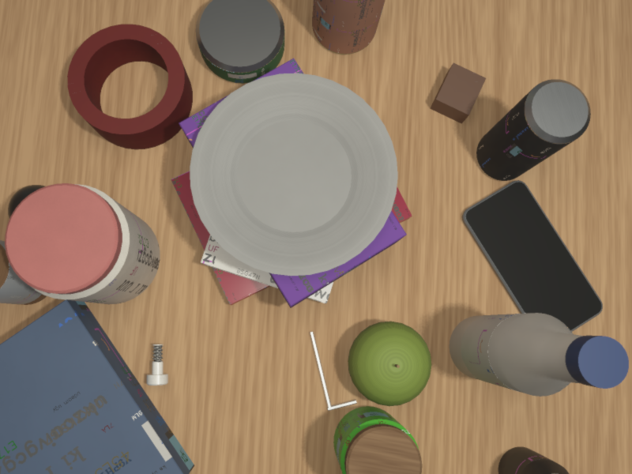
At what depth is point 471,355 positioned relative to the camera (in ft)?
1.673

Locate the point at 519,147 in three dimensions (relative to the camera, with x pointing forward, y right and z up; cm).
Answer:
(51.2, 17.1, 7.5)

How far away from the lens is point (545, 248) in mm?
589

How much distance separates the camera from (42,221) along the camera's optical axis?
44.4 centimetres

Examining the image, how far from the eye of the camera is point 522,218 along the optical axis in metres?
0.592

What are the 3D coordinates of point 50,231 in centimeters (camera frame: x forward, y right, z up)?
(44.4, -19.4, 0.4)

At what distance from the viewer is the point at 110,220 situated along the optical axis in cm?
44.6

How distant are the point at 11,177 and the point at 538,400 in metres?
0.546

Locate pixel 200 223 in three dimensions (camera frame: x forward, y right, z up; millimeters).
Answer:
(569, -108, 12)

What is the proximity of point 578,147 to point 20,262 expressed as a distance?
520 mm

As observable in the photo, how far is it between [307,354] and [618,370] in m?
0.289

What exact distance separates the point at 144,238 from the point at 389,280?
0.231 metres

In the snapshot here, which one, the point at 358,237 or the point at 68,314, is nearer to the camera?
the point at 358,237

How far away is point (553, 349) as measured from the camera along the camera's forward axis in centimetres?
38.8

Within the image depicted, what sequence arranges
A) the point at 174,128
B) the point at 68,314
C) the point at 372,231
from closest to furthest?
1. the point at 372,231
2. the point at 68,314
3. the point at 174,128

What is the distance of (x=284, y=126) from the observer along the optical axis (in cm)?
50.8

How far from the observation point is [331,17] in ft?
1.804

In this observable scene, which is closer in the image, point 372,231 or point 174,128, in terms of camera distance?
point 372,231

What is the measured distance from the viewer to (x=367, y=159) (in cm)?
50.0

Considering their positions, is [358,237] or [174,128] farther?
[174,128]

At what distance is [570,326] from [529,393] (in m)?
0.170

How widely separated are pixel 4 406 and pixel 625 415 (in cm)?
56.0

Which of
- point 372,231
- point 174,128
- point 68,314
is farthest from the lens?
point 174,128
